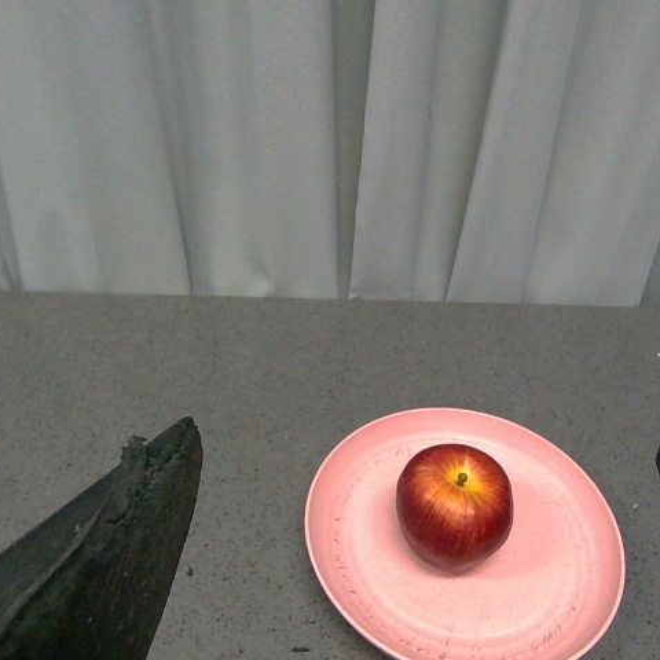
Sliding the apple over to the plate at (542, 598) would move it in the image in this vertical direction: down.
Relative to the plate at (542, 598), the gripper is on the left.
